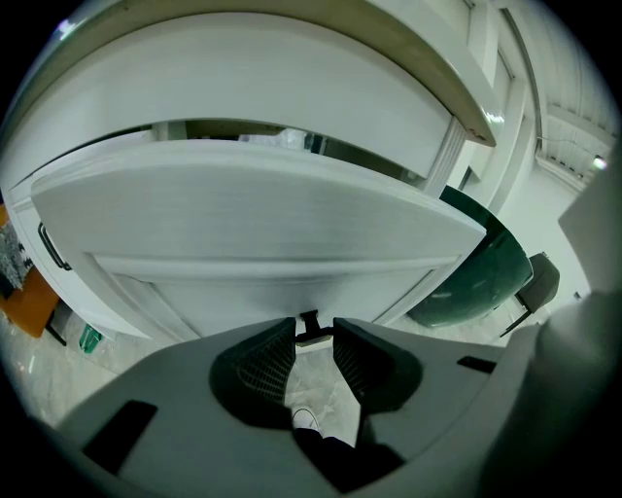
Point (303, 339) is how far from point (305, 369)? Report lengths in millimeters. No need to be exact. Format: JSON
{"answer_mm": 536}
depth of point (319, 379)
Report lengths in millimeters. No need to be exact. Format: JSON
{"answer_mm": 435}
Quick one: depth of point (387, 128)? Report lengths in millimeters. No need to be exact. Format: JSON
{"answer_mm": 107}
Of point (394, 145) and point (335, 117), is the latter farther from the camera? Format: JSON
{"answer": false}
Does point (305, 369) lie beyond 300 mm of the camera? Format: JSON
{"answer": true}
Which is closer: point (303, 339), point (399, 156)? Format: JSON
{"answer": "point (303, 339)"}
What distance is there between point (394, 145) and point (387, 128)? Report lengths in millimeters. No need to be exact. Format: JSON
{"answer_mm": 19}
